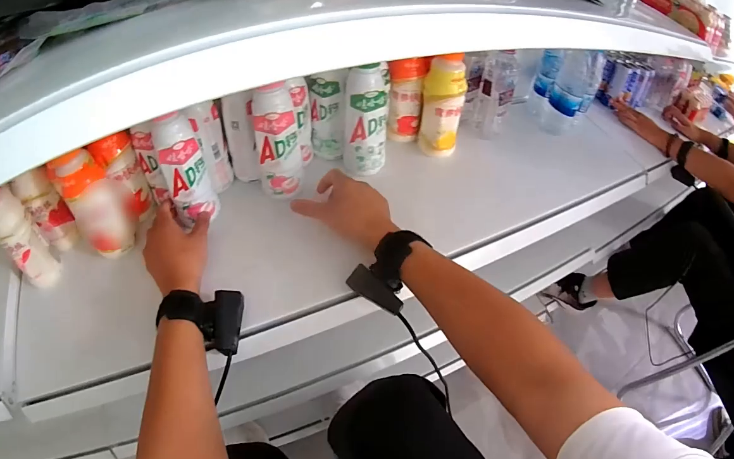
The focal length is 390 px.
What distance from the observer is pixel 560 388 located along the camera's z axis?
26.3cm

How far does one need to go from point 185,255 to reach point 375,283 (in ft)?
0.754

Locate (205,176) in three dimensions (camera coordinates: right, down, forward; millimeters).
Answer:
(-211, -72, 478)

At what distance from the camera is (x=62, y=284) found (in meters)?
0.422

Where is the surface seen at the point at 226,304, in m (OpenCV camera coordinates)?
(-0.152, 0.081, 0.400)

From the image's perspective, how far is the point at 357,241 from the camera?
1.492 feet

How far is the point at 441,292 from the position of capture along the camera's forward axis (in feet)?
1.263

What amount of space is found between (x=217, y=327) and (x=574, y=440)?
35.6cm

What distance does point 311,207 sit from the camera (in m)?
0.496

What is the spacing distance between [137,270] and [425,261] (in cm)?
38.0

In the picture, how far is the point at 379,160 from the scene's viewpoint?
586mm

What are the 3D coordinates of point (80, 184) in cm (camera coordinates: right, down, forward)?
(-34.5, -5.9, 37.7)

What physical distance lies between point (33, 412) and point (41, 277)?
7.65 inches

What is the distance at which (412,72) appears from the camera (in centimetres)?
56.9

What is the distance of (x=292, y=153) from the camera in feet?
1.661

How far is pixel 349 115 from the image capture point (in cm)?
52.7
